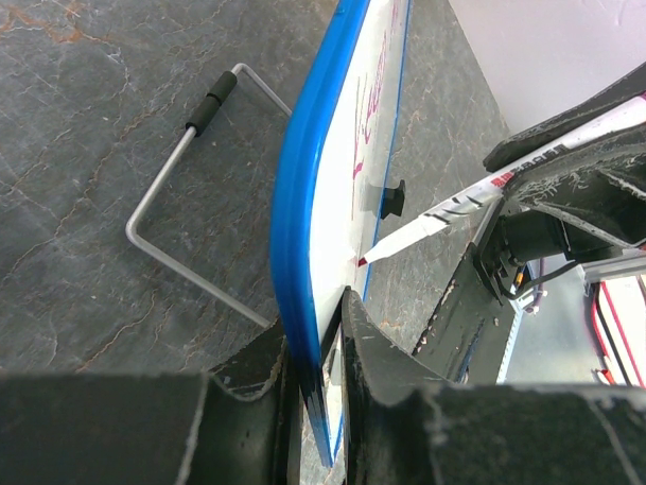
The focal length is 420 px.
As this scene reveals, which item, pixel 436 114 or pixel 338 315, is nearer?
pixel 338 315

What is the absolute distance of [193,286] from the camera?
0.728 ft

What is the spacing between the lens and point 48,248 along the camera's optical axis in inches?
7.04

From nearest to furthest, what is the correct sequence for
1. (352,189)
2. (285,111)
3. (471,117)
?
(352,189) → (285,111) → (471,117)

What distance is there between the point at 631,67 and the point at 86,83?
72.3cm

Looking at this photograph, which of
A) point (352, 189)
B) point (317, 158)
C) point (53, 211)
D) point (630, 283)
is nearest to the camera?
point (317, 158)

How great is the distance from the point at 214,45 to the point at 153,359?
0.205 m

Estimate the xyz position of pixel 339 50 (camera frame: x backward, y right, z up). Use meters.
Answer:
(-0.074, 0.003, 0.034)

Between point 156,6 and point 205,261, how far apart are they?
160mm

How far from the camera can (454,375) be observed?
14.86 inches

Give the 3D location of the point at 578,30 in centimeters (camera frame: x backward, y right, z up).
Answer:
(-61.7, 38.4, 31.9)

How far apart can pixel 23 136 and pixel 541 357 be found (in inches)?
23.03

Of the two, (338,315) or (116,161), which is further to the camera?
(116,161)

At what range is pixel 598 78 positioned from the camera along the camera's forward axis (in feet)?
2.073

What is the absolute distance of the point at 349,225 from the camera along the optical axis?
127 mm

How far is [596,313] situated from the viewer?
0.736 m

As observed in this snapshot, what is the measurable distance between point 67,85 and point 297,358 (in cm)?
19.5

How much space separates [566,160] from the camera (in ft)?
0.507

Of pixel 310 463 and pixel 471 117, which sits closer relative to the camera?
pixel 310 463

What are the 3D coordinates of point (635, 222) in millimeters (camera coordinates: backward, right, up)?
(-184, 141, 9)

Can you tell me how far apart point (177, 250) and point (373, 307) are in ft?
0.538

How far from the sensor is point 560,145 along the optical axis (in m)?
0.160

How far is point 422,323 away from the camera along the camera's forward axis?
0.368 metres
